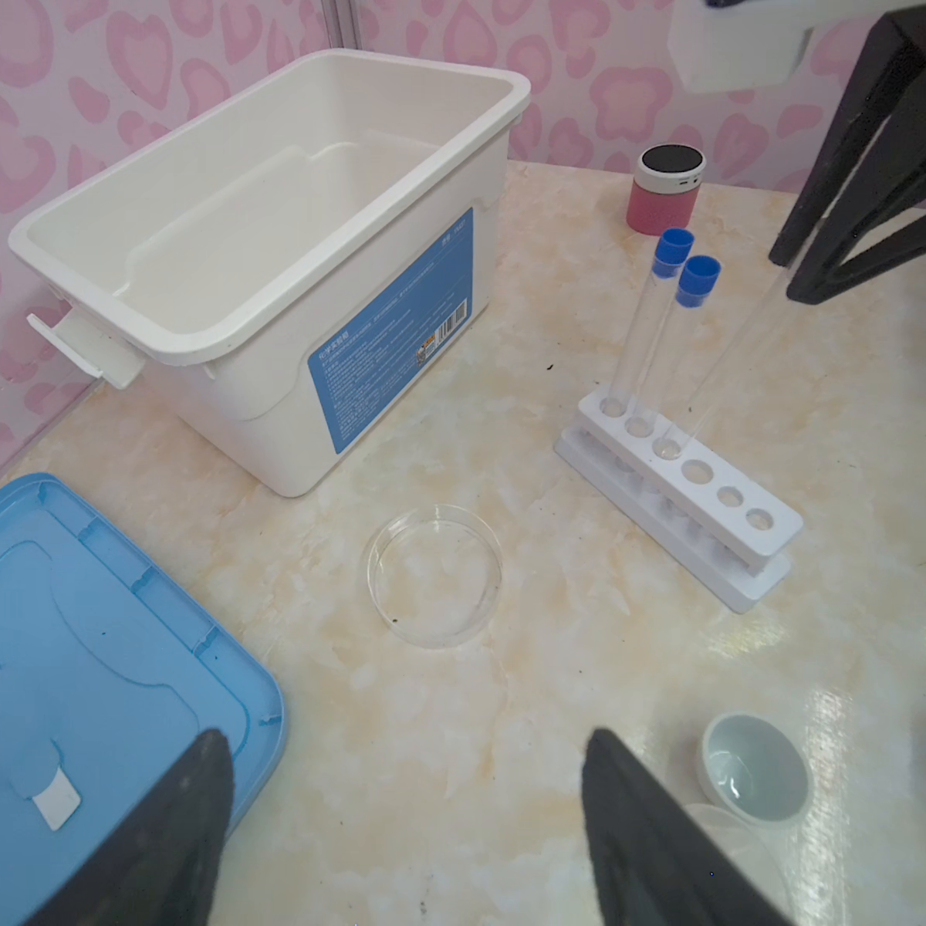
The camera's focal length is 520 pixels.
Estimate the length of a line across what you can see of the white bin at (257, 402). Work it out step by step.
Actual span ~ 26.8 cm
Opposite edges: (193, 120), (438, 357)
Apparent span = sqrt((438 - 193)**2 + (357 - 120)**2) = 341 px
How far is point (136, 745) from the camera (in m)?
0.314
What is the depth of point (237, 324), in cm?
25.8
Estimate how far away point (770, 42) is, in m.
0.134
